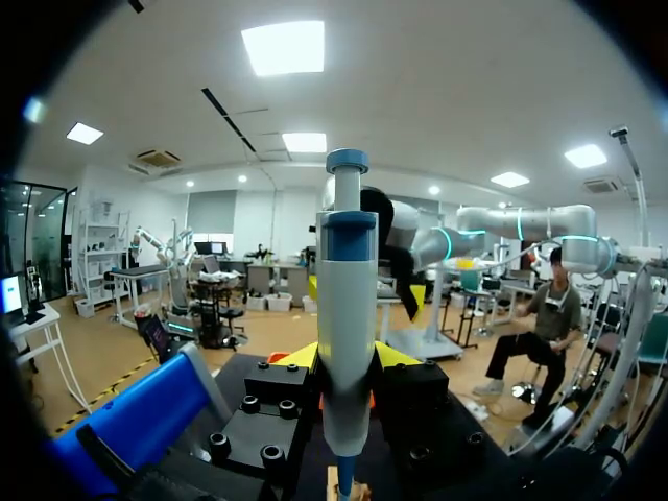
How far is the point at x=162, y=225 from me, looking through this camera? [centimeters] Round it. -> approx. 405 centimeters
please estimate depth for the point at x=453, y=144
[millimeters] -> approx. 2488 millimeters
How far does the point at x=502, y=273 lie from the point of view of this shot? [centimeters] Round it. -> approx. 399 centimeters
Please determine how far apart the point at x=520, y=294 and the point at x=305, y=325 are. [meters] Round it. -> approx. 5.55 meters
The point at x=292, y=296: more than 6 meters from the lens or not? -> nope
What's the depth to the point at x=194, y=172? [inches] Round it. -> approx. 129 inches
